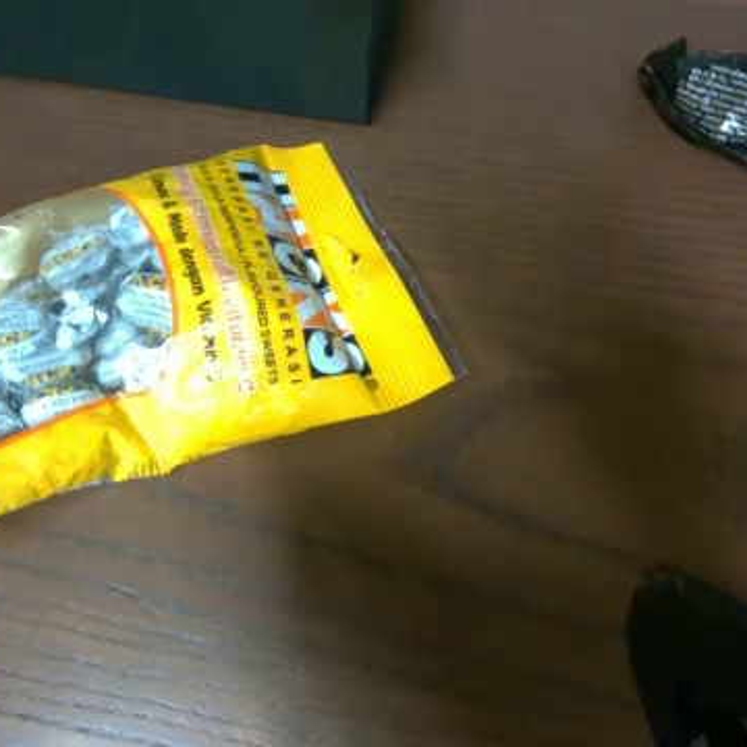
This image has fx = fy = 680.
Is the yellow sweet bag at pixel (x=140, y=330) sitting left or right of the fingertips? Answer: left
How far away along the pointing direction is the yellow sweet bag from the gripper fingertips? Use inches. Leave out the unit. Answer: 4.1
